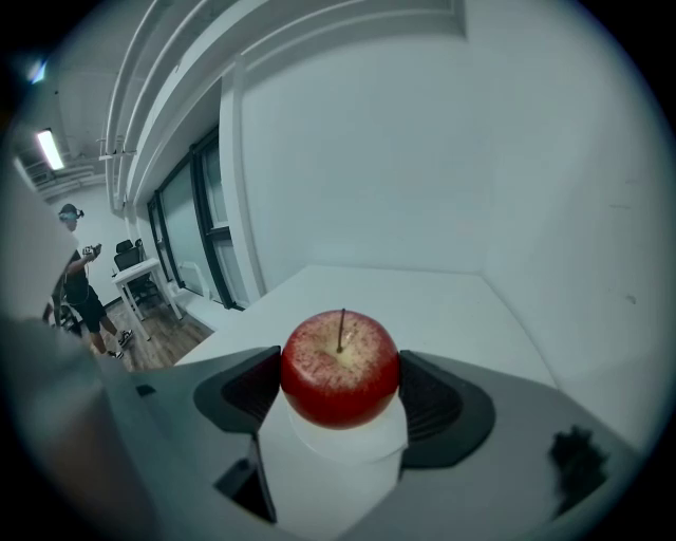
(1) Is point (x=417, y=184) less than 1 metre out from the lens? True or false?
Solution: true
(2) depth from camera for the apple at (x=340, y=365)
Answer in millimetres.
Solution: 66 millimetres.
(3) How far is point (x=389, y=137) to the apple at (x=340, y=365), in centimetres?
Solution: 54.5 centimetres
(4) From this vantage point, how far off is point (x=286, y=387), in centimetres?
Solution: About 6.7 centimetres.
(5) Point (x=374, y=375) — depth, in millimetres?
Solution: Approximately 65 millimetres.
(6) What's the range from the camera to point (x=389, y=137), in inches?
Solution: 14.6 inches, roughly.
